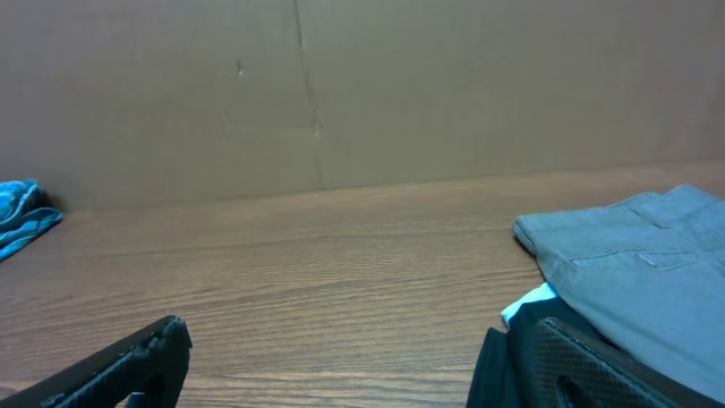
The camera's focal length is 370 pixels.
Looking at this photo, what's the depth of the cardboard wall @ [341, 91]? [cm] Format: JSON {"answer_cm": 56.1}
How far into the scene is point [286, 271], counting from the camera? [cm] Format: JSON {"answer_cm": 43.8}
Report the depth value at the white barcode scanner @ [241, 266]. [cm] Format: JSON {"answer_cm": null}
